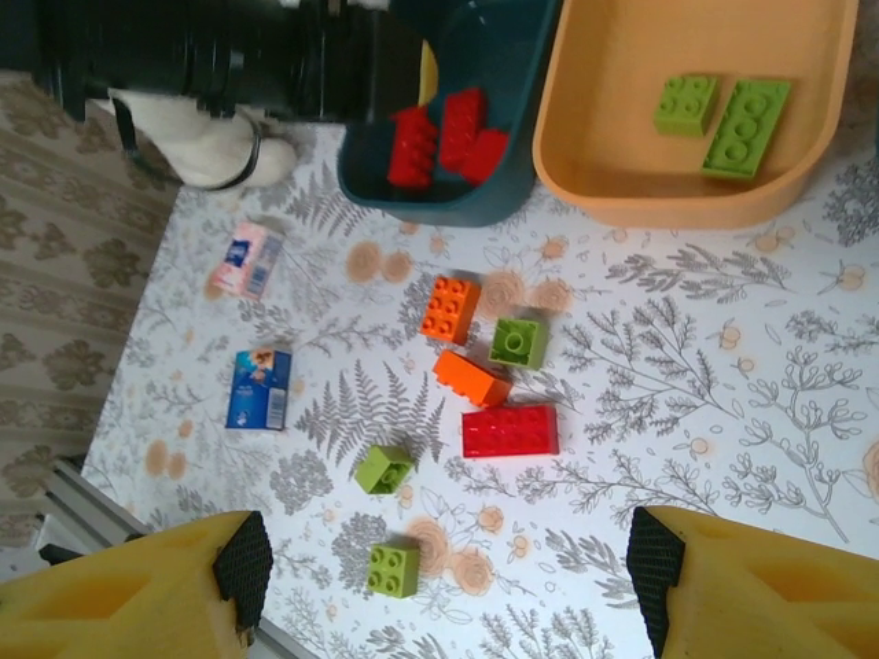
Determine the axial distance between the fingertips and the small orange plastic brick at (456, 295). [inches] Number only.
12.2
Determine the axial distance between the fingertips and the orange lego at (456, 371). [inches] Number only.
10.2
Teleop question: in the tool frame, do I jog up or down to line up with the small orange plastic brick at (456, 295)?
down
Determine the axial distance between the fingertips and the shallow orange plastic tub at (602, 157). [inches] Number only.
13.2
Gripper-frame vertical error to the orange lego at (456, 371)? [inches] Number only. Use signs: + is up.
-4.5
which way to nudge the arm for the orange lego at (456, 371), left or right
right
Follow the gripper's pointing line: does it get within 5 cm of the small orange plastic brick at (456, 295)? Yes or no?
No
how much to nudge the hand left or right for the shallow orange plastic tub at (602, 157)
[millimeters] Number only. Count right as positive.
117
